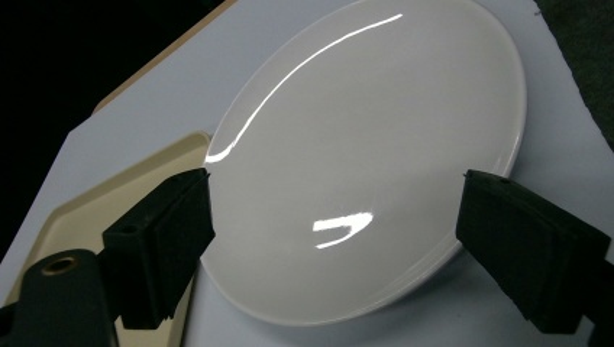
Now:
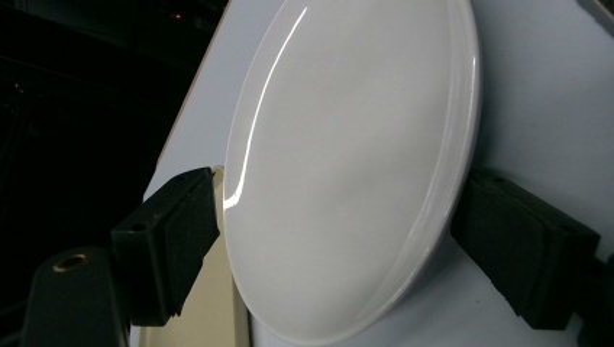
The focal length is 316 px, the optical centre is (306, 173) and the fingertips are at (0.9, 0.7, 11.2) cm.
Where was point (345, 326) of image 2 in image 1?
[334, 314]
